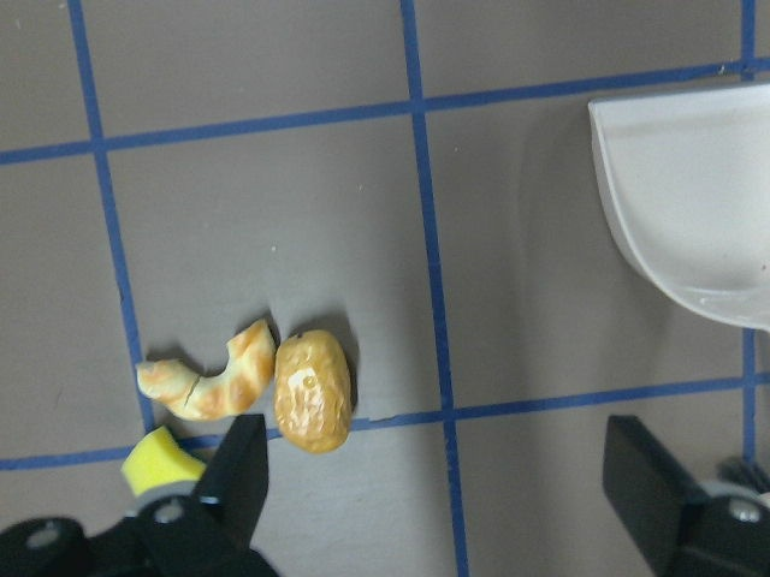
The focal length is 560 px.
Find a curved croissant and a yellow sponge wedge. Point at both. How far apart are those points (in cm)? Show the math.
Curved croissant: pixel (196, 397), depth ≈ 40.4 cm
Yellow sponge wedge: pixel (157, 463), depth ≈ 41.2 cm
Offset across the image ≈ 6.0 cm
Depth offset = 41.2 - 40.4 = 0.8 cm
Total distance = √(offset across the image² + depth offset²) = √(6.0² + 0.8²) = 6.1 cm
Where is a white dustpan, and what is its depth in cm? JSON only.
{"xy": [682, 156], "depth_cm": 41.5}
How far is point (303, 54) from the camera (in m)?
0.399
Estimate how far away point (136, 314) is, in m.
0.423
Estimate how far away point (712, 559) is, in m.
0.091
